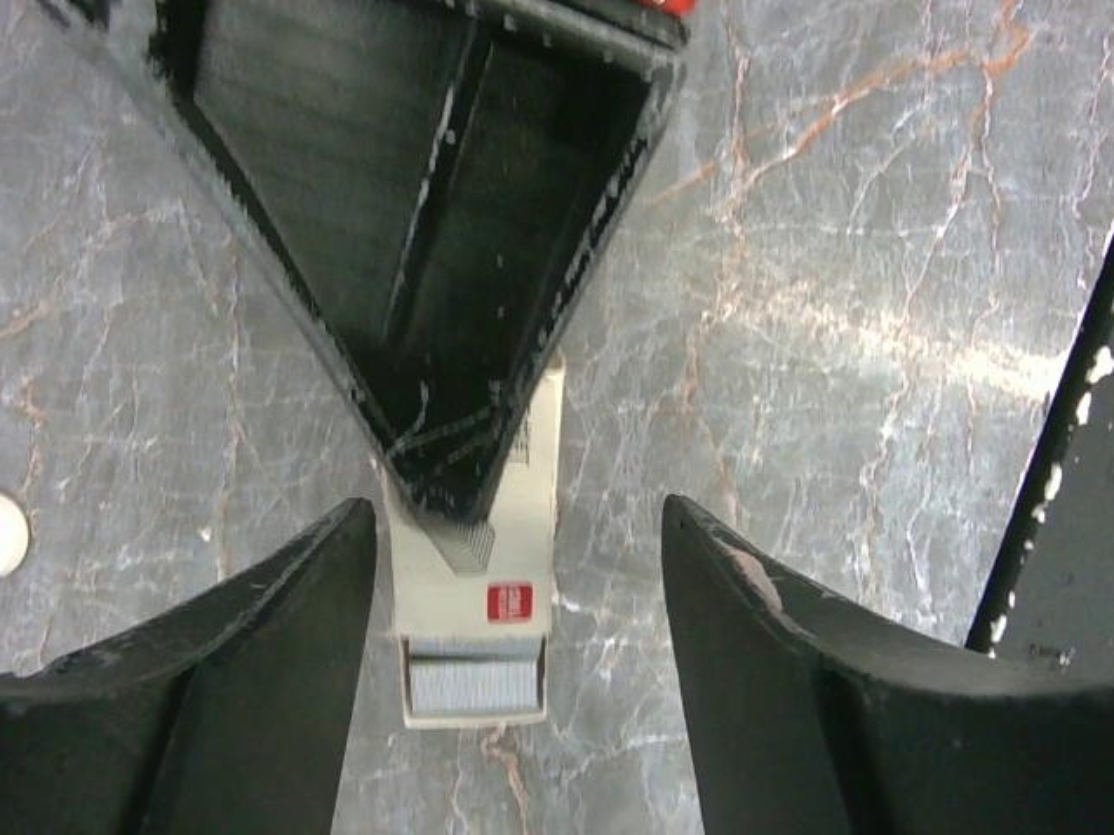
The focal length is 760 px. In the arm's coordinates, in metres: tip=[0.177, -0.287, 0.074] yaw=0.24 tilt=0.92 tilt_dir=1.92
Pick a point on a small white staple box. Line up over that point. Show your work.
Small white staple box: at (469, 569)
Where the gripper would land: (515, 513)
Error right in the picture ≈ -0.007 m
Error up in the picture ≈ -0.009 m
Picture right, in the arm's axes = (cos(yaw), sin(yaw)) = (cos(0.24), sin(0.24)) = (0.971, 0.238)
Picture up, in the arm's axes = (-sin(yaw), cos(yaw)) = (-0.238, 0.971)
Move = error right * picture right + error up * picture up = -0.007 * (0.971, 0.238) + (-0.009) * (-0.238, 0.971) = (-0.005, -0.010) m
New position = tip + move = (0.177, -0.287) + (-0.005, -0.010) = (0.172, -0.297) m
Length of the move = sqrt((-0.005)^2 + (-0.010)^2) = 0.011 m
Lined up already (within 0.02 m)? 0.011 < 0.02, so yes
